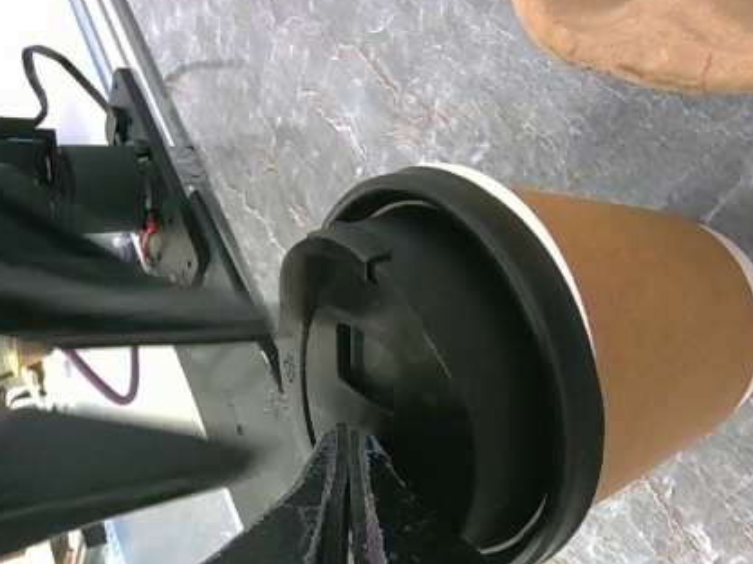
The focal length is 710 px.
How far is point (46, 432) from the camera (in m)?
0.152
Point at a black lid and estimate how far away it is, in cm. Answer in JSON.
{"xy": [434, 335], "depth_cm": 11.8}
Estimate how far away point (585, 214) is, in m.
0.151
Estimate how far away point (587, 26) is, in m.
0.163
